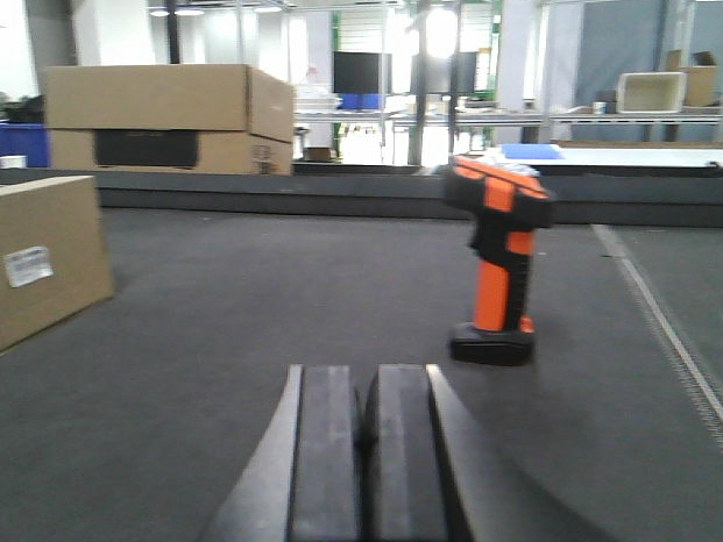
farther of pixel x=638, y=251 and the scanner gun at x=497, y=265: pixel x=638, y=251
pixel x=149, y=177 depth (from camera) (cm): 117.1
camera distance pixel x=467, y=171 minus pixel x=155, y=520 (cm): 11.5
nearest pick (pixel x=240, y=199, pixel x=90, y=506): pixel x=90, y=506
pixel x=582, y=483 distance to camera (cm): 36.6
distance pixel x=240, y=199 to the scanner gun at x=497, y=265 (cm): 78.0
